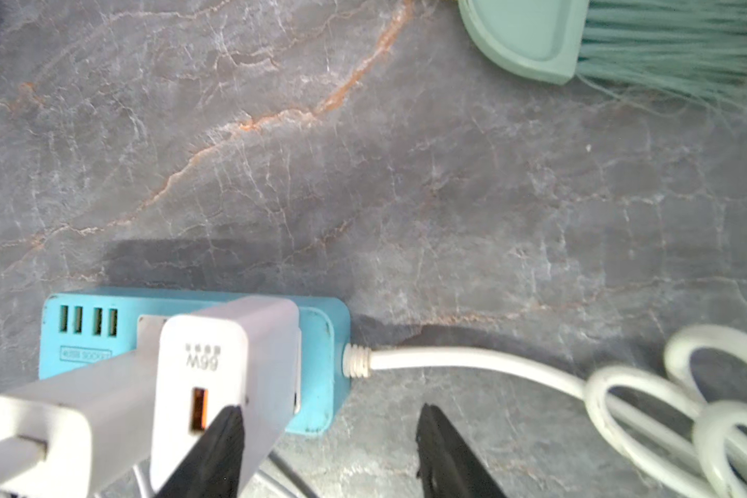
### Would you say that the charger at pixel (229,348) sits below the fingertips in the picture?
No.

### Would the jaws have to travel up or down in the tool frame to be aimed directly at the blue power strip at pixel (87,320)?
down

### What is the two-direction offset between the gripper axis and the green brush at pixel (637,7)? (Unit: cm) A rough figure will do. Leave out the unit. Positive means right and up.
(+12, +10)

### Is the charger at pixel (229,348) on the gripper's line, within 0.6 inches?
No.

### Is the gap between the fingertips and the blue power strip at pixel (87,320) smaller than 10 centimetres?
No.

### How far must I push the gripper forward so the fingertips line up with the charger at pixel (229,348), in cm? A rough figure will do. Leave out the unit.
1

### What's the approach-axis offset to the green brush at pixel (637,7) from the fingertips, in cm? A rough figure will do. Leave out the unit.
10

